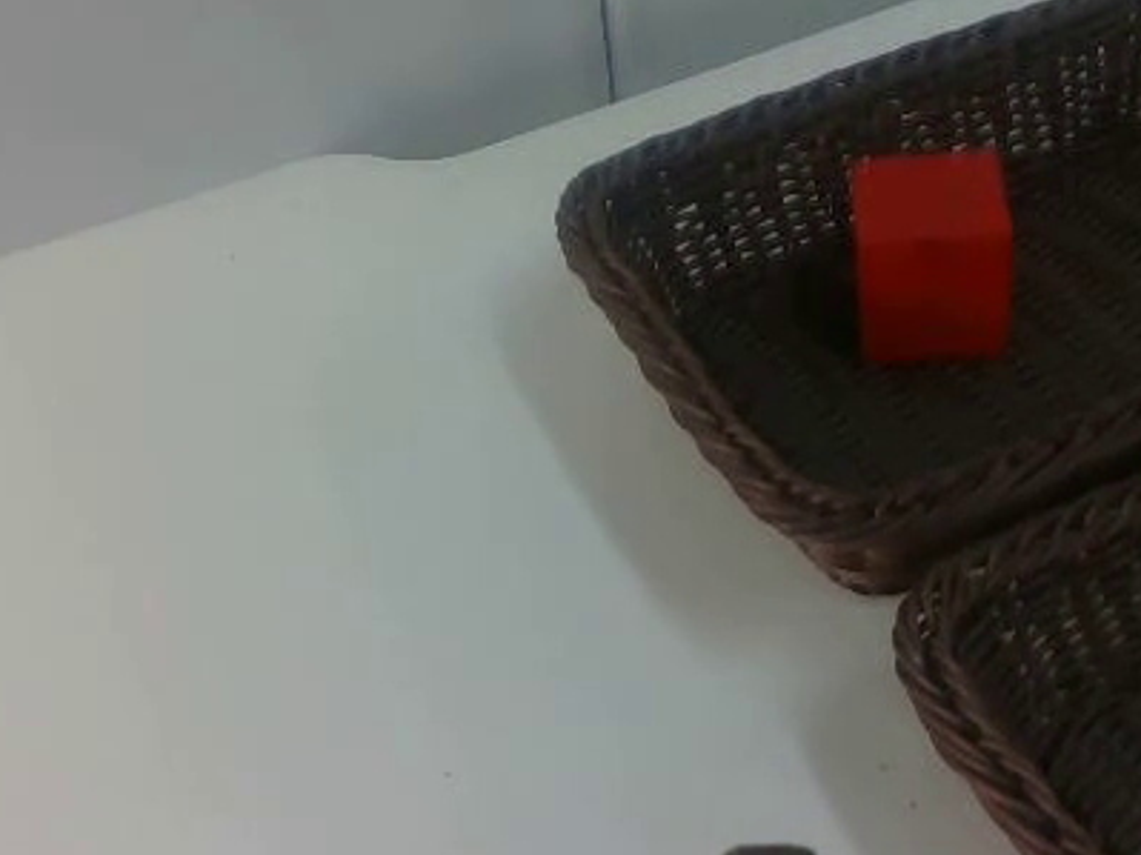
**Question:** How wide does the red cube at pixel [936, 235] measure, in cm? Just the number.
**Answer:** 4.9

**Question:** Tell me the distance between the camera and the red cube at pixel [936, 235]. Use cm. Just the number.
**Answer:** 55.5

